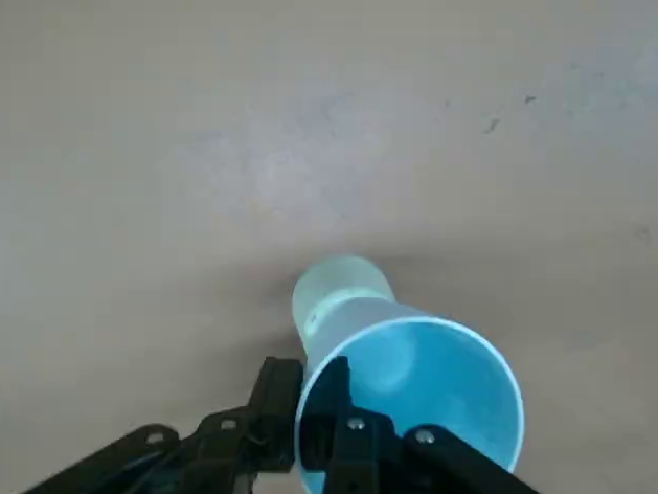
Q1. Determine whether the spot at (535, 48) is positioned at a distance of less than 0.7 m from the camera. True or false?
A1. true

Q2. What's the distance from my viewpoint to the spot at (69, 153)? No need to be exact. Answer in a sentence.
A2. Its depth is about 0.28 m.

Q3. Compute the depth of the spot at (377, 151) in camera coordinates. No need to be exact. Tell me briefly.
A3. Roughly 0.29 m from the viewpoint.

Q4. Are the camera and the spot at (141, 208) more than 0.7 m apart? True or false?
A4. false

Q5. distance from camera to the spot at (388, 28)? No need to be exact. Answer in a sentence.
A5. It's about 0.29 m away.

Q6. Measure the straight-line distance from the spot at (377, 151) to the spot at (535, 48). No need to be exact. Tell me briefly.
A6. About 0.14 m, straight-line.

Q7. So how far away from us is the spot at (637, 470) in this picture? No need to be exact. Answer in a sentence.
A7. The camera is 0.33 m from the spot at (637, 470).

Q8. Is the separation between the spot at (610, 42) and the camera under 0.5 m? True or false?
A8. true

